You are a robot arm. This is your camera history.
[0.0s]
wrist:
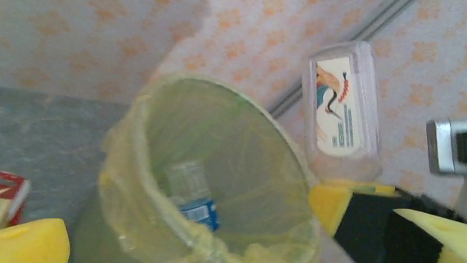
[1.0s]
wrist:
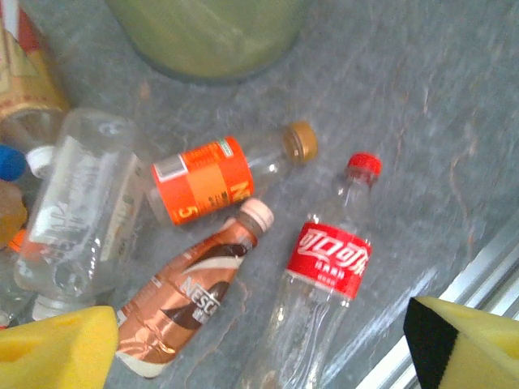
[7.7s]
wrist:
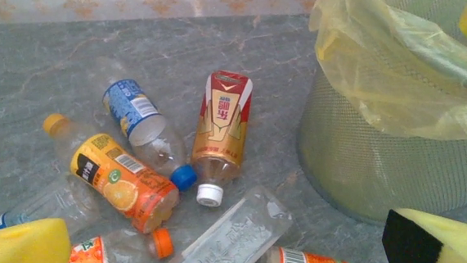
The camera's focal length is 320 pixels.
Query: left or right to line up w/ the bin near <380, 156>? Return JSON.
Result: {"value": "right"}
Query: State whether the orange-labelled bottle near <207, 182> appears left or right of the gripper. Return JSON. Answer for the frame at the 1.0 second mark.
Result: {"value": "left"}
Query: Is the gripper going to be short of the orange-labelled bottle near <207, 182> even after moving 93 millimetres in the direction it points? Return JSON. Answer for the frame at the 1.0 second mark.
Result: {"value": true}
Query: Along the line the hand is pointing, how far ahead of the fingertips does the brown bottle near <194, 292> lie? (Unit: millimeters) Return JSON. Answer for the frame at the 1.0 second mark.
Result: {"value_mm": 116}
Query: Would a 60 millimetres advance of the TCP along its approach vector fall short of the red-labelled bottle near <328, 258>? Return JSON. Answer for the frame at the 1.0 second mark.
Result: {"value": true}
